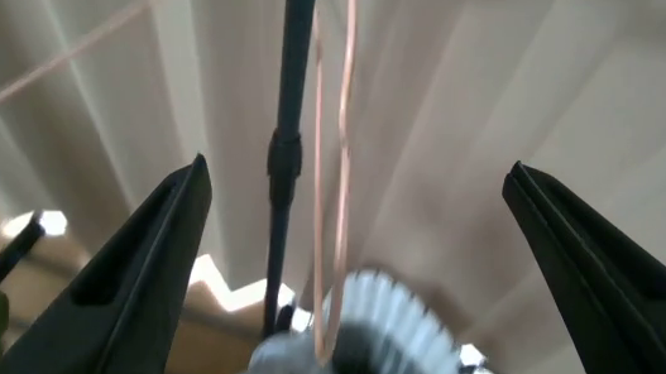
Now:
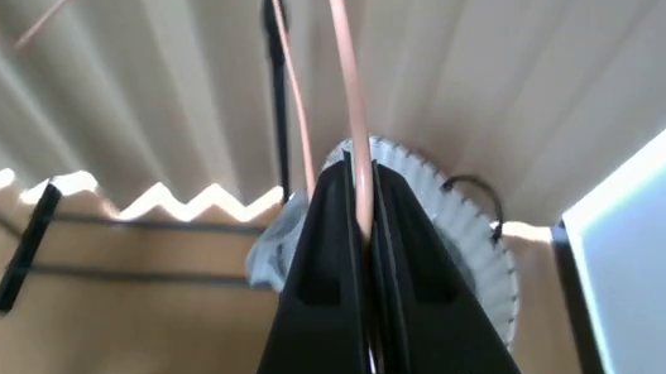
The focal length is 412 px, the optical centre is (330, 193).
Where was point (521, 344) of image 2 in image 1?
out of view
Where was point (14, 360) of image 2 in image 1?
out of view
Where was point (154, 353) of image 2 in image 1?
out of view
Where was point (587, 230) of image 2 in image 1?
out of view
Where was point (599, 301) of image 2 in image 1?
out of view
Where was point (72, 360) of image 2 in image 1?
out of view
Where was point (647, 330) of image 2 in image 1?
out of view
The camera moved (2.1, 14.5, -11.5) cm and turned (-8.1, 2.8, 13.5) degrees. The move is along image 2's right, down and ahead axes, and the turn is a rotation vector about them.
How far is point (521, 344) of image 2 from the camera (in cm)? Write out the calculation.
Same point in image 1: out of view, so can't triangulate
Depth by eye ≈ 109.1 cm
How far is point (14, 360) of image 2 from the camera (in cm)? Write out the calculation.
Same point in image 1: out of view, so can't triangulate
Depth by eye ≈ 95.3 cm
